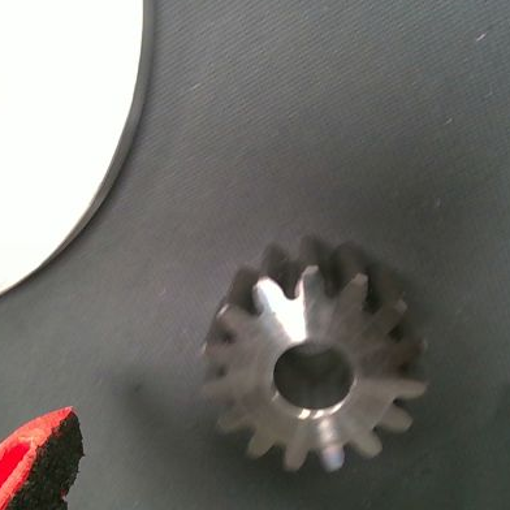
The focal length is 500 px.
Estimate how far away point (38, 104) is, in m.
0.096
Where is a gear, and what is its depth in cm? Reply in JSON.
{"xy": [307, 354], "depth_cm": 10.8}
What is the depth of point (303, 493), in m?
0.131
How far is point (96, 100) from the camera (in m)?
0.094
